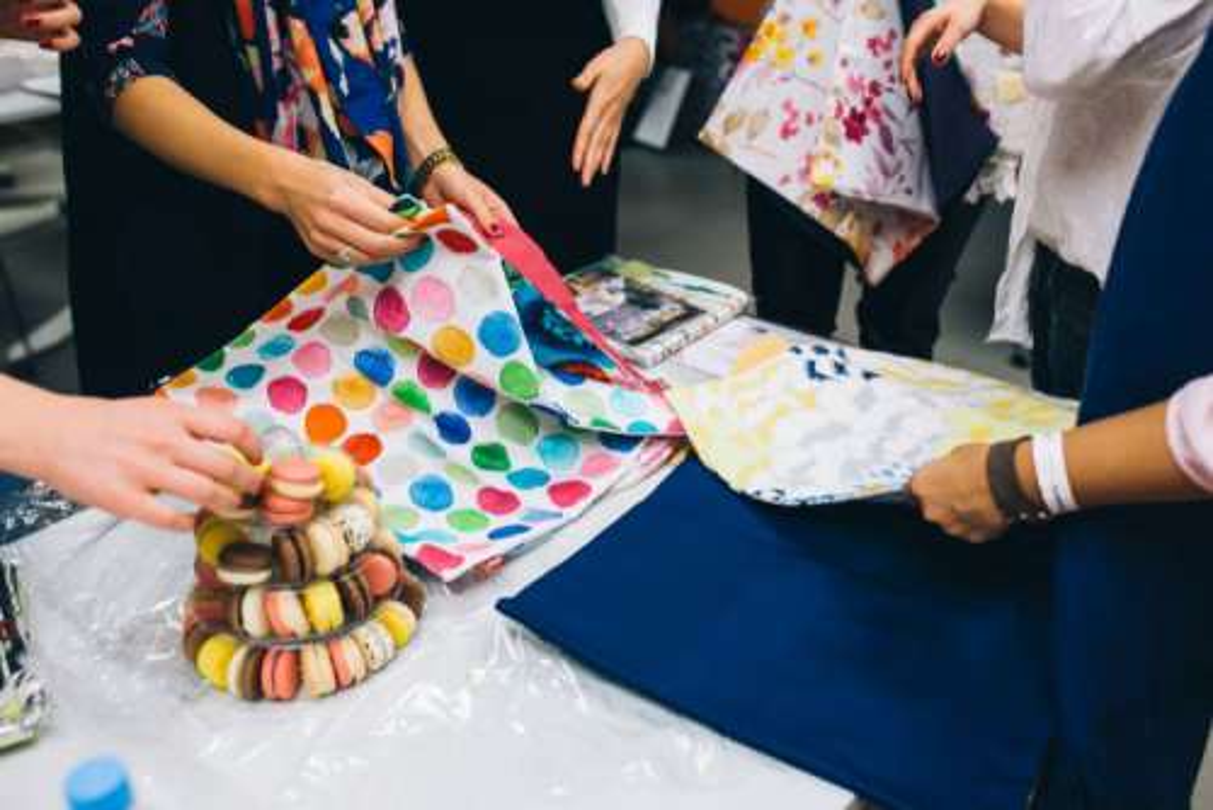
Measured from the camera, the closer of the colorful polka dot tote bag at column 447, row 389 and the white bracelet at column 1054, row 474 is the white bracelet.
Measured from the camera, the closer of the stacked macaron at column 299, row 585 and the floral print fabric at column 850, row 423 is the stacked macaron.
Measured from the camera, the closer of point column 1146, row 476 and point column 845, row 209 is point column 1146, row 476.
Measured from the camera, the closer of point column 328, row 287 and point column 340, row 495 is point column 340, row 495.
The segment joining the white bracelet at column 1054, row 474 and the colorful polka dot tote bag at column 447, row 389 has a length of 0.6m.
